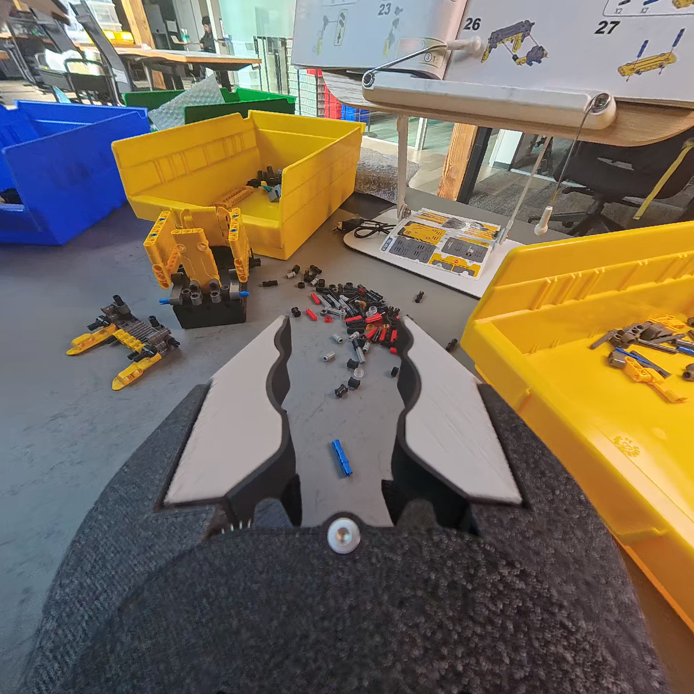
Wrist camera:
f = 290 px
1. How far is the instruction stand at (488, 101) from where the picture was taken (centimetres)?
24.0 centimetres
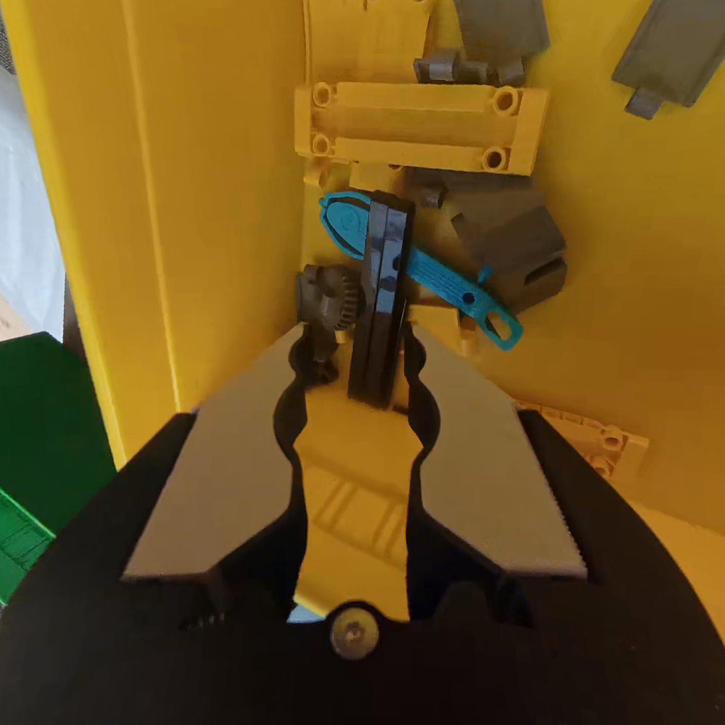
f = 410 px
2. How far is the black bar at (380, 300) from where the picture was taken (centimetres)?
17.4 centimetres
